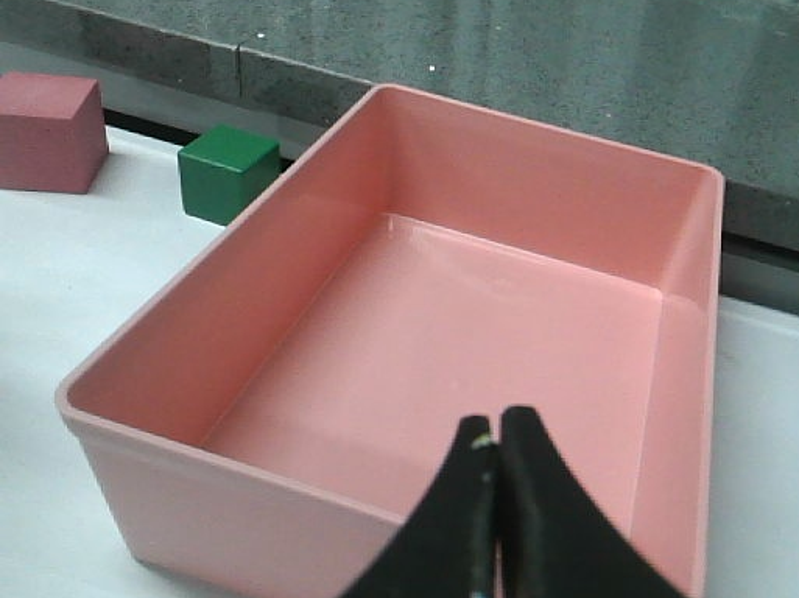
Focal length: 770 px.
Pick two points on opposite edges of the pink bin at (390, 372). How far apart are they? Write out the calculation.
True size ≈ 25.3 cm
Edges: (104, 343), (712, 370)
Size in pixels = sqrt((712 - 104)^2 + (370 - 343)^2) = 609 px
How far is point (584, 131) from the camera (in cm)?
53.0
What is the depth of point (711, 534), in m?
0.39
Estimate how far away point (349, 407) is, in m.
0.41
